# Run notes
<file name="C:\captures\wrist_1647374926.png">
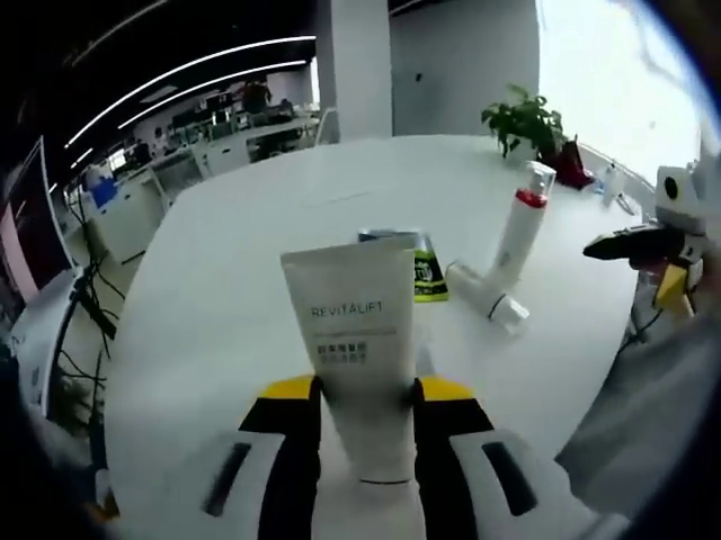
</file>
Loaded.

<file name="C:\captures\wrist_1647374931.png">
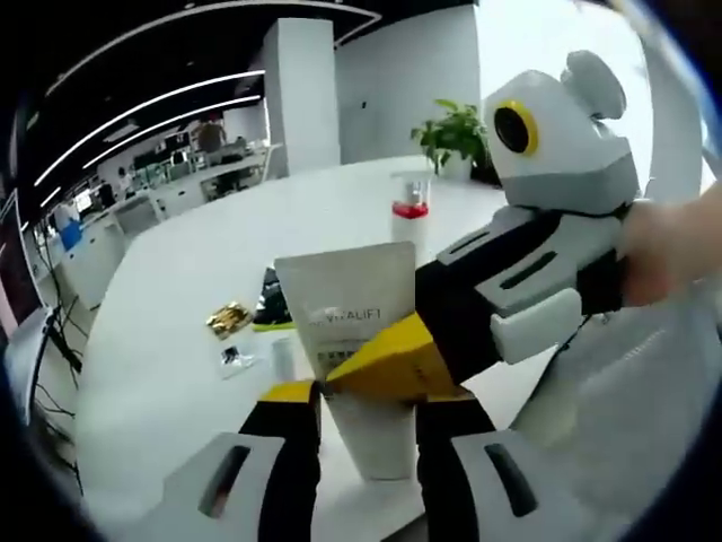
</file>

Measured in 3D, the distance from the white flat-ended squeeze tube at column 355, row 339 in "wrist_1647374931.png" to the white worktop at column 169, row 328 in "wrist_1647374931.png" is 385 mm.
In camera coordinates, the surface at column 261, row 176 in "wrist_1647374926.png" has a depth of 722 mm.
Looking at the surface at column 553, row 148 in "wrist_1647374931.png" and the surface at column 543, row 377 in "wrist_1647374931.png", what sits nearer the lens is the surface at column 553, row 148 in "wrist_1647374931.png".
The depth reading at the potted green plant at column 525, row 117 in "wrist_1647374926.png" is 605 mm.
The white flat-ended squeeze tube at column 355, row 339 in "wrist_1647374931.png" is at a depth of 94 mm.
